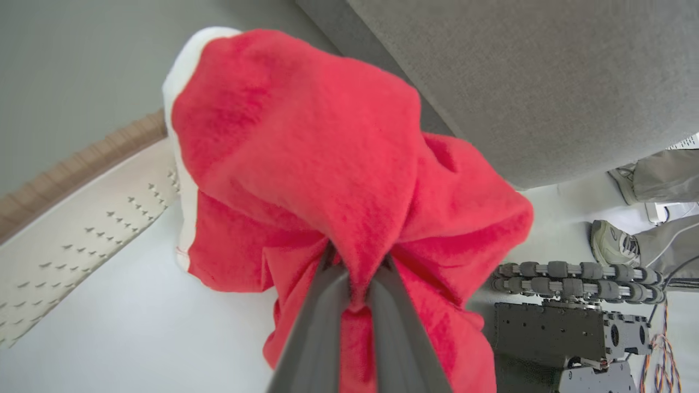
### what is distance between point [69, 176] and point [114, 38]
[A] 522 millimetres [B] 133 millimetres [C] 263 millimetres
C

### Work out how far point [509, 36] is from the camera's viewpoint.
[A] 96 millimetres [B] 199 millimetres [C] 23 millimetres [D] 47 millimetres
B

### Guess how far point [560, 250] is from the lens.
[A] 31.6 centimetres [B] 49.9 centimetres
B

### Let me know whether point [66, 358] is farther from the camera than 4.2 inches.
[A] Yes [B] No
A

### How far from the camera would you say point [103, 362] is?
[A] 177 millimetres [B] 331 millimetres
A

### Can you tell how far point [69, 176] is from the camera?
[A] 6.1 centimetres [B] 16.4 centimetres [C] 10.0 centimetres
C

